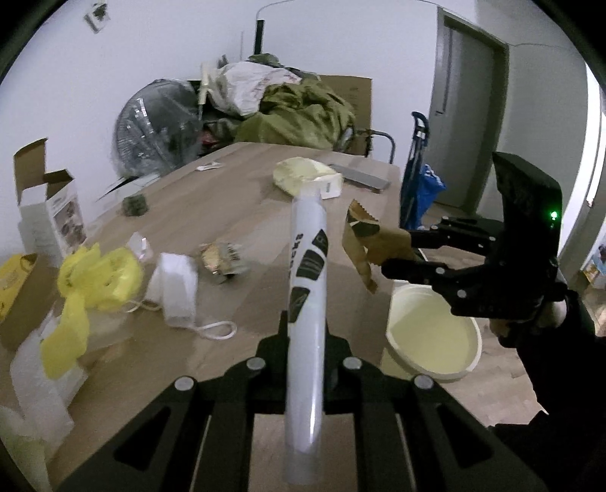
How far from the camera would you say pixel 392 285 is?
0.268 meters

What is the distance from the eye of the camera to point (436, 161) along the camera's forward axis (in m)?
2.035

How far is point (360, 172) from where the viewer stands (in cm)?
53.7

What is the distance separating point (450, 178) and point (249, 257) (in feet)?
8.855

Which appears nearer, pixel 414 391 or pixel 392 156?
pixel 414 391

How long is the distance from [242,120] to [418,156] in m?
0.967

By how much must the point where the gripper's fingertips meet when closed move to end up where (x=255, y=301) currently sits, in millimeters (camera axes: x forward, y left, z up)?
(109, 46, -11)

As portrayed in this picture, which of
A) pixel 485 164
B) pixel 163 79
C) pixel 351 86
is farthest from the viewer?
pixel 485 164

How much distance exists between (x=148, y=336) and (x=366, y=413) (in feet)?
0.721

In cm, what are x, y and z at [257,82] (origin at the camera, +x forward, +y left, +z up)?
(79.2, 18.1, 76.6)

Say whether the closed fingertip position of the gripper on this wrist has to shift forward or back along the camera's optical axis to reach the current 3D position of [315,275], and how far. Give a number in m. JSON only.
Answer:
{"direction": "back", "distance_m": 0.035}

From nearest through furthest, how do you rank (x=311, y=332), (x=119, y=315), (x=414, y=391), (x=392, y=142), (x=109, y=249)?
(x=414, y=391), (x=311, y=332), (x=119, y=315), (x=109, y=249), (x=392, y=142)

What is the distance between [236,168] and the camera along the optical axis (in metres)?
0.553

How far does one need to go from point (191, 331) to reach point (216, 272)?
0.072m

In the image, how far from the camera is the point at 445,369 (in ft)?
1.258

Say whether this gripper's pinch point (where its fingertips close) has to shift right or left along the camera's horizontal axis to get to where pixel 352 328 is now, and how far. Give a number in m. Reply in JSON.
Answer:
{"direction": "right", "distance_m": 0.053}

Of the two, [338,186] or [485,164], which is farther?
[485,164]

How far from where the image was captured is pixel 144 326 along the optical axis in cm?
19.7

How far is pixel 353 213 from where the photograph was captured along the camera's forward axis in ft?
0.632

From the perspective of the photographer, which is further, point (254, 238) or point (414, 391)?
point (254, 238)

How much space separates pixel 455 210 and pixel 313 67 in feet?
7.040

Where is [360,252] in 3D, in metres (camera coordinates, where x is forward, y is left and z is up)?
(0.185, -0.050, 0.004)

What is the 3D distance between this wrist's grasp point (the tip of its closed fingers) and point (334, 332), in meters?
0.099

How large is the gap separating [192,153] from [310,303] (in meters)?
0.834

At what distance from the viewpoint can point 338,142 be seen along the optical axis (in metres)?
0.802

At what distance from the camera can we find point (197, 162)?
2.004 feet

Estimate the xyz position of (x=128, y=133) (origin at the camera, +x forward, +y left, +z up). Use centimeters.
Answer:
(52.5, 55.5, 40.4)
